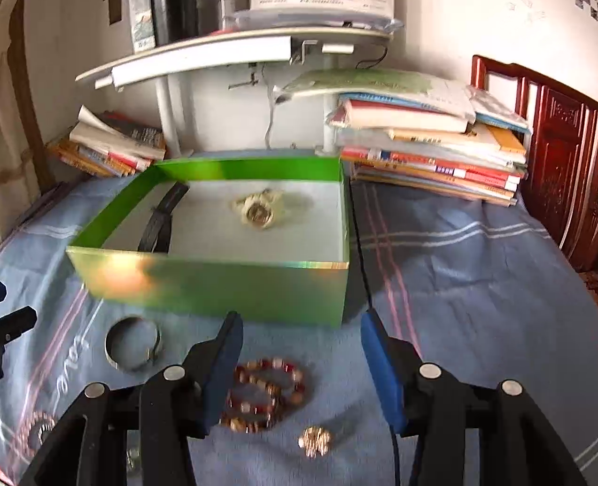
Pick the farther one: the green box near (214, 283) or the cream watch near (259, 211).
Answer: the cream watch
What distance is the gold ornament near (315, 441) from the camera at?
Answer: 15.7 cm
Does the camera see the white shelf near (233, 56) at a greater distance than the surface at (133, 146)?
Answer: no
